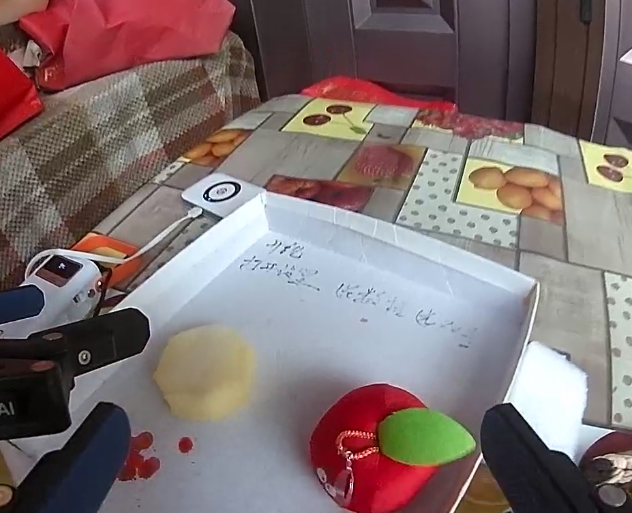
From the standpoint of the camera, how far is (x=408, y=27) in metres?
0.750

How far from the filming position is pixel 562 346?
0.268 metres

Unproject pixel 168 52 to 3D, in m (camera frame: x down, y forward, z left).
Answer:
(-0.314, 0.558, 0.221)

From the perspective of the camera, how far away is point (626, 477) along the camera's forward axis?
0.166 m

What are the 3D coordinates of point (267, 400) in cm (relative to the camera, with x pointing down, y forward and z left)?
(9.3, 25.9, 3.1)

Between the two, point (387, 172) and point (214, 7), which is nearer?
point (387, 172)

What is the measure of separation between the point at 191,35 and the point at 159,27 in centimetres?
5.5

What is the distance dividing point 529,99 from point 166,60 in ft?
2.080

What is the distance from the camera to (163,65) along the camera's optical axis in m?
0.564

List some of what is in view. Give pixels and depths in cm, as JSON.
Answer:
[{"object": "red plush apple", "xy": [371, 464], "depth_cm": 17.6}]

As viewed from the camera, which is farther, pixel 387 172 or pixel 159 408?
pixel 387 172

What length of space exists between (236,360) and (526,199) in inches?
13.27

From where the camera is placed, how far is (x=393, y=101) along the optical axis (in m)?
0.827

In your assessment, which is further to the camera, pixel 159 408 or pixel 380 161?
pixel 380 161

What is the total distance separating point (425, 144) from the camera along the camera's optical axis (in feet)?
1.664

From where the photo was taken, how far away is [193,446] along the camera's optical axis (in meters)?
0.235

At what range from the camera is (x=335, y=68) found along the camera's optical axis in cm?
88.7

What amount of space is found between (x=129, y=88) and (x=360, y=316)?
1.562 ft
